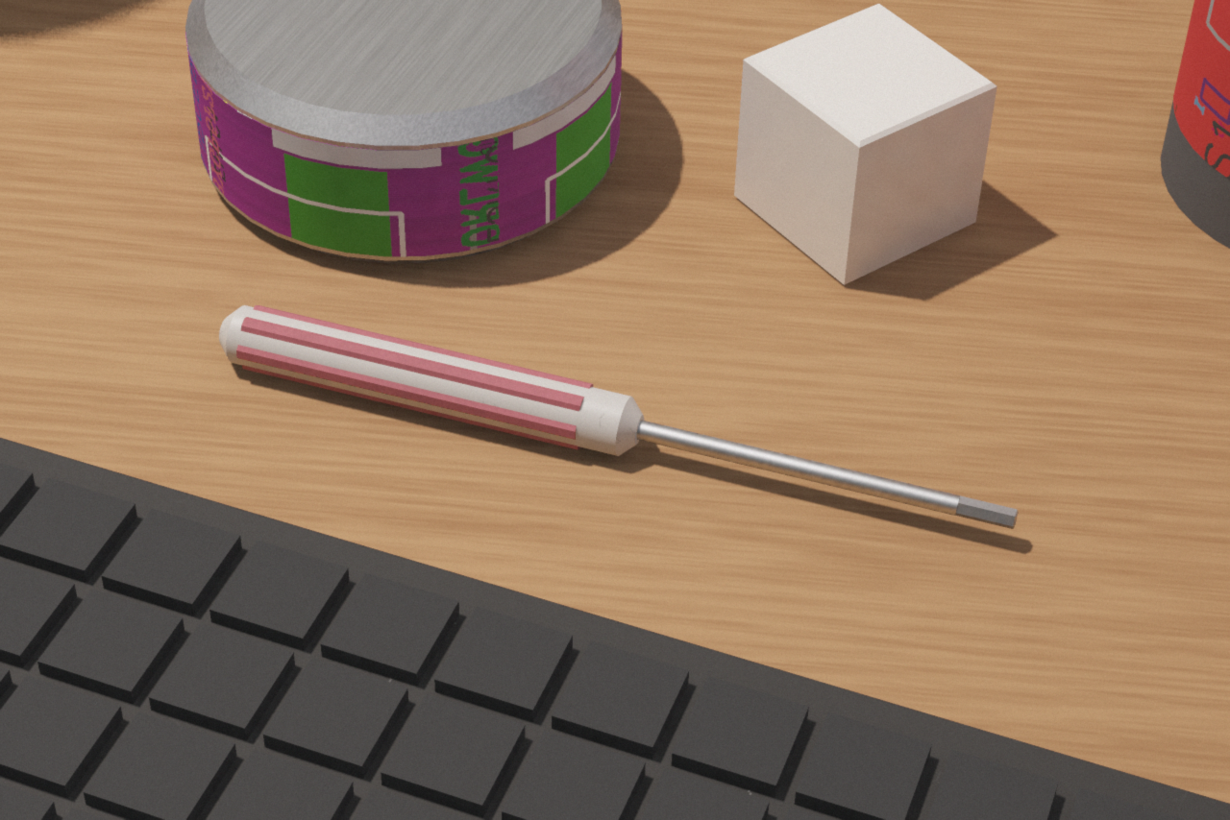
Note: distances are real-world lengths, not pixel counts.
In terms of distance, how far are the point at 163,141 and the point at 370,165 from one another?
68 millimetres

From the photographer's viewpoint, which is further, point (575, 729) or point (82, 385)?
point (82, 385)

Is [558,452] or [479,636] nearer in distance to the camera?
[479,636]

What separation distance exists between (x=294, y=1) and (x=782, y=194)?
0.102m

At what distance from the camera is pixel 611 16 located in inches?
17.94

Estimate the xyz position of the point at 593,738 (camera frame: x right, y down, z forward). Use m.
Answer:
(-0.003, 0.049, 0.348)

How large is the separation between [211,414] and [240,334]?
15 mm

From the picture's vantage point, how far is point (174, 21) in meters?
0.510

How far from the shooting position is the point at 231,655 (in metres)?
0.355

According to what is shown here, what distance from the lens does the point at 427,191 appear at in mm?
435

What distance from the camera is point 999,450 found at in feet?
1.365

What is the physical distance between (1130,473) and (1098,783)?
8.3 cm

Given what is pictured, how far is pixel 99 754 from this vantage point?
344mm

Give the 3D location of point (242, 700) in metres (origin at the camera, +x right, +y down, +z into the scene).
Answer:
(-0.055, 0.043, 0.349)

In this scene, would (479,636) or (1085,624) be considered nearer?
(479,636)

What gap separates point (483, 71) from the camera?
438 mm

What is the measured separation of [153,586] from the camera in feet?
1.198
